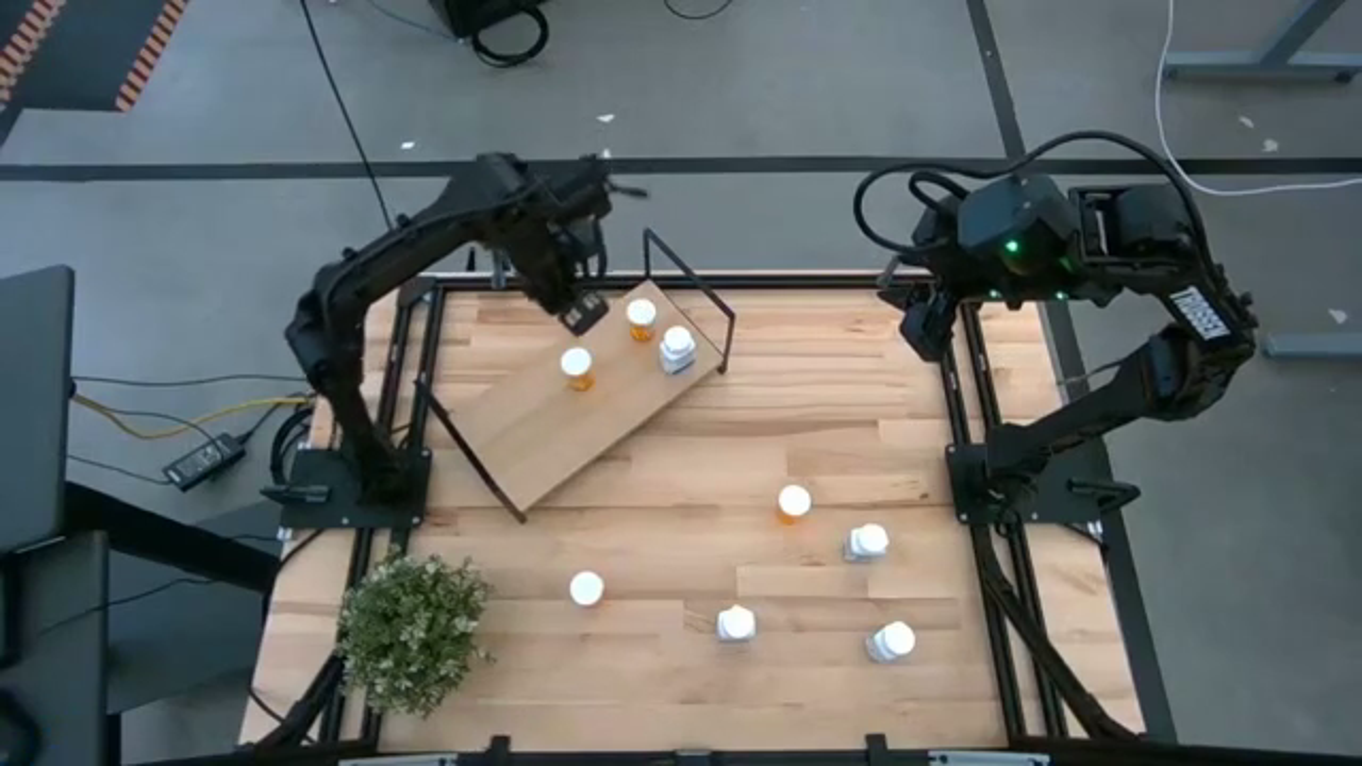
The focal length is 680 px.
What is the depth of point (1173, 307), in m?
0.571
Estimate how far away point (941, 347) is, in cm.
63.3
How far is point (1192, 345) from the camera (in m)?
0.685
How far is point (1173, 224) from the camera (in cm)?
49.6
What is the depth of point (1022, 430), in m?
0.888
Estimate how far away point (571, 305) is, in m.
0.808
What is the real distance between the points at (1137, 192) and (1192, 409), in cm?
28.5
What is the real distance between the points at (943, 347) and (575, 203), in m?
0.412
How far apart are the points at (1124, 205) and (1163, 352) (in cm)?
25.0
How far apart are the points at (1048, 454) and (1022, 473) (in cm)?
4.5
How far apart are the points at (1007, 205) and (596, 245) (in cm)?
47.5
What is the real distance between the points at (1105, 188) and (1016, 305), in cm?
11.9
